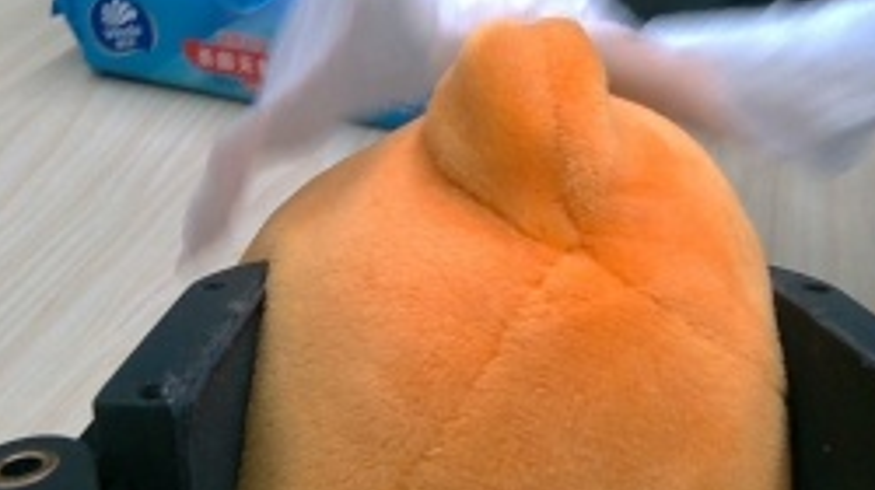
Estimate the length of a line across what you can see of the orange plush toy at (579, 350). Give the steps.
Physical size ≈ 5.7 cm
Opposite edges: (259, 349), (777, 352)
Size in the image = sqrt((777 - 259)^2 + (352 - 349)^2) = 518 px
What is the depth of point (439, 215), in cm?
8.6
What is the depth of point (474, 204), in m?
0.09
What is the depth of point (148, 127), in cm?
33.3
